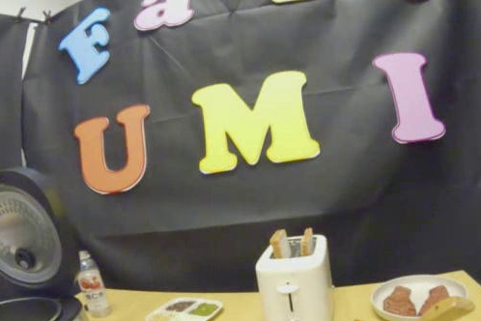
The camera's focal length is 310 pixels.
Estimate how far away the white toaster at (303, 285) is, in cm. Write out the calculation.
True span ~ 12.6 cm
Opposite edges: (259, 291), (331, 282)
Span in pixels = sqrt((331 - 259)**2 + (291 - 282)**2) = 73 px
Distance = focal length * true span / span in pixels = 310 * 12.6 / 73 = 53.5 cm
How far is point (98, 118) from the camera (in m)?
0.923
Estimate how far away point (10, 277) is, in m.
0.409
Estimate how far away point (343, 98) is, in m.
0.816
